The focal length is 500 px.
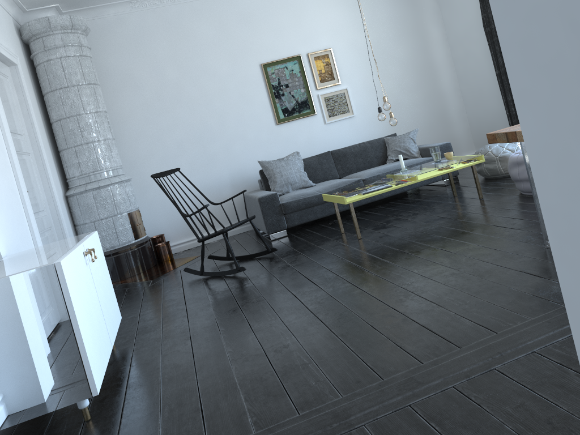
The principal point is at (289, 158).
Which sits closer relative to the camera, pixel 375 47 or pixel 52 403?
pixel 52 403

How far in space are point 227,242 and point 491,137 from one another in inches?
90.5

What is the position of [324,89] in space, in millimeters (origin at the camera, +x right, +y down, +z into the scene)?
(458, -912, 6664)

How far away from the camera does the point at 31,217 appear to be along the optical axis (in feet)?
12.7

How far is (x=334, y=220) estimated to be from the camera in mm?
5486

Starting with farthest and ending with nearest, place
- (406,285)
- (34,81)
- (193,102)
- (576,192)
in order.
1. (193,102)
2. (34,81)
3. (406,285)
4. (576,192)

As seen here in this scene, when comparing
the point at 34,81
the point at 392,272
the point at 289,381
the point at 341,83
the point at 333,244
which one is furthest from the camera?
the point at 341,83

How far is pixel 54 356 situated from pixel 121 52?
4563 mm

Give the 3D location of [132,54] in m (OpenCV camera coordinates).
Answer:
(-1.92, -1.27, 6.08)

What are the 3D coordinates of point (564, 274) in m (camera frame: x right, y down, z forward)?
(0.25, 0.11, 0.45)

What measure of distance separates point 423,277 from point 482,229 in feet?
3.12

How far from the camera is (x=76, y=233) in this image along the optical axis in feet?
18.0

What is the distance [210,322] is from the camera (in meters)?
3.15

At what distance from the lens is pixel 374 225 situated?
185 inches

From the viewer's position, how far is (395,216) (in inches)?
191

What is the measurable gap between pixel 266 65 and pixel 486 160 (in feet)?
9.58

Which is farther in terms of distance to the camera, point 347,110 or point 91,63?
point 347,110

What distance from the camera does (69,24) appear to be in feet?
17.5

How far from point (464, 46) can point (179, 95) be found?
3.87 meters

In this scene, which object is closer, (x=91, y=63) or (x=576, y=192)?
(x=576, y=192)

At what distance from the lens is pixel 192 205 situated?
6200 mm

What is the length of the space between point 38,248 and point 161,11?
3.31m

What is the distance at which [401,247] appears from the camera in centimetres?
369
